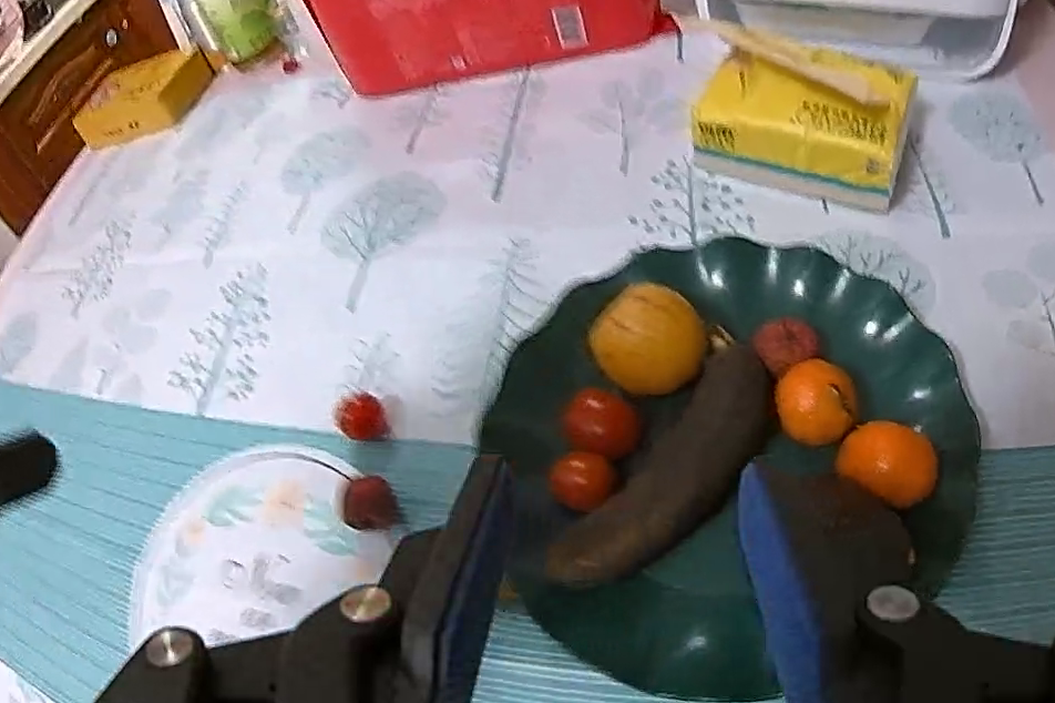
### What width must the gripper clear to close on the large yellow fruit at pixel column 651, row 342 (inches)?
Best guess: 2.1 inches.

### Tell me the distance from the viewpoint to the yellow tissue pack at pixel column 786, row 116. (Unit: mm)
Its depth is about 390 millimeters.

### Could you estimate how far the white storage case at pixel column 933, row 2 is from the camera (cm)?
About 40.9 centimeters from the camera.

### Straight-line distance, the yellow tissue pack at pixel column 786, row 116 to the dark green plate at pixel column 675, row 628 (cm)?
Roughly 28.9 centimeters in a straight line.

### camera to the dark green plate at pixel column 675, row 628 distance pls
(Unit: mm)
It's roughly 267 millimeters from the lens.

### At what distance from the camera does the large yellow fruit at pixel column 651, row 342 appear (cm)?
It's about 31.3 centimeters away.

